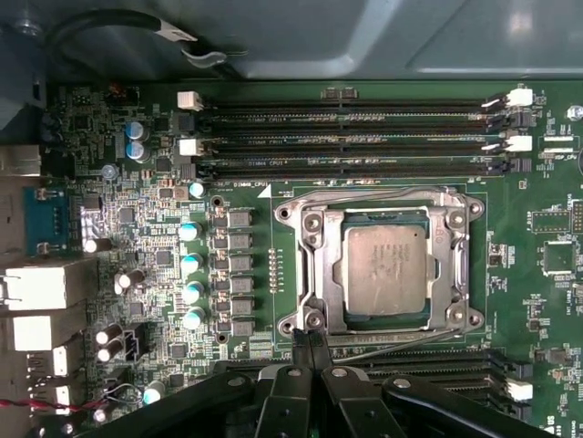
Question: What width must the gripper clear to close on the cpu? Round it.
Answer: 4cm

